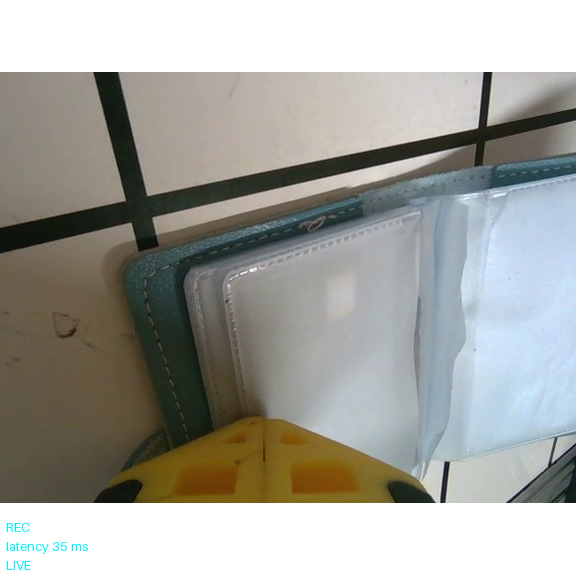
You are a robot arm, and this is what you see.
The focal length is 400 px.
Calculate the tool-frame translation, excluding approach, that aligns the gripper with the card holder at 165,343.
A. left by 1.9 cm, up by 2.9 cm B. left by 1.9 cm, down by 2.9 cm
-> A.
